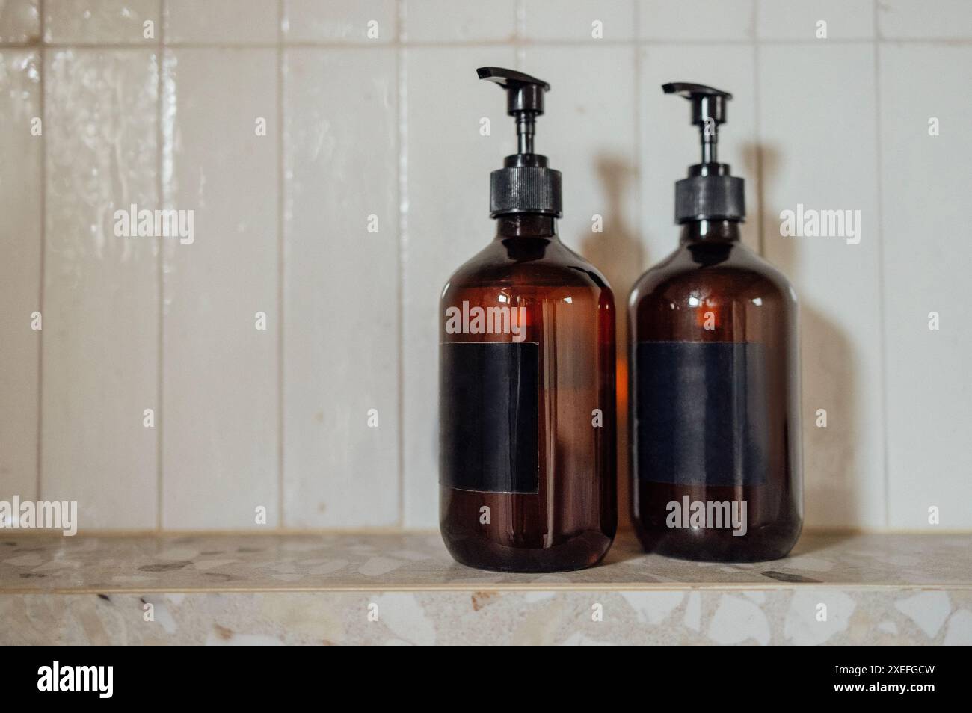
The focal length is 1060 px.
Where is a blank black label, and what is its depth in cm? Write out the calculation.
Position in the image: (489, 415)
Opposite edges: (487, 342), (491, 492)
Apparent span = √((491 − 487)² + (492 − 342)²) = 150 px
True span ≈ 6.3 cm
Distance = focal length × true span ÷ apparent span = 1060 × 6.3 ÷ 150 = 44.5 cm
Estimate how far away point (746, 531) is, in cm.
46.0
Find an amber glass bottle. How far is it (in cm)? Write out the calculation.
Position in the image: (525, 383)
Opposite edges: (521, 76), (528, 569)
Apparent span = √((528 − 521)² + (569 − 76)²) = 493 px
True span ≈ 21.1 cm
Distance = focal length × true span ÷ apparent span = 1060 × 21.1 ÷ 493 = 45.4 cm
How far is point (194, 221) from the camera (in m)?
0.552
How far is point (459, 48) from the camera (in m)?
0.551
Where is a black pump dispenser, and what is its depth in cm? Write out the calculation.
Position in the image: (523, 164)
Opposite edges: (515, 71), (528, 211)
Apparent span = √((528 − 515)² + (211 − 71)²) = 141 px
True span ≈ 6.2 cm
Distance = focal length × true span ÷ apparent span = 1060 × 6.2 ÷ 141 = 46.6 cm
